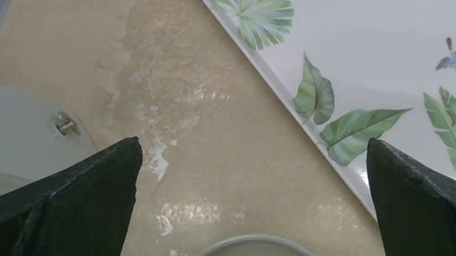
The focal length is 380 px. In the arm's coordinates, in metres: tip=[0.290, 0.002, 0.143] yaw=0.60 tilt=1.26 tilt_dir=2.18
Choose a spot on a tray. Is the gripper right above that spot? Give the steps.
Tray: at (424, 2)
Spot straight below the gripper: (265, 196)
Error right in the image ≈ 0.131 m
Error up in the image ≈ 0.152 m
Image right, in the arm's axes = (cos(yaw), sin(yaw)) = (cos(0.60), sin(0.60)) = (0.825, 0.565)
Image up, in the arm's axes = (-sin(yaw), cos(yaw)) = (-0.565, 0.825)
Move = error right × image right + error up × image up = 0.131 × (0.825, 0.565) + 0.152 × (-0.565, 0.825) = (0.022, 0.199) m
Target = tip + move = (0.290, 0.002) + (0.022, 0.199) = (0.312, 0.201) m
Distance to move = √(0.022² + 0.199²) = 0.200 m
Lined up (within 0.02 m)? 0.200 ≥ 0.02, so no
